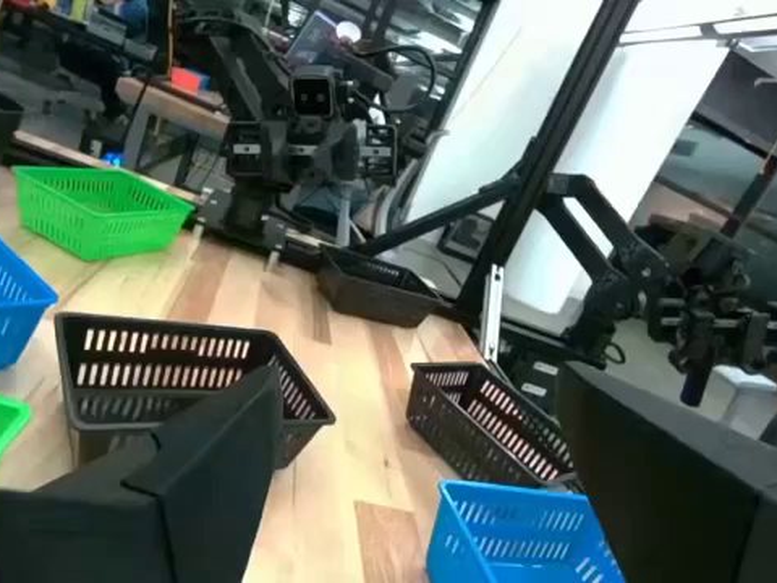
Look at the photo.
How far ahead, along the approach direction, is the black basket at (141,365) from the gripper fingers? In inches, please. 9.0 inches
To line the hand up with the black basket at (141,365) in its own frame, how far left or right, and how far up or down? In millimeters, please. 171 millimeters left, 113 millimeters down
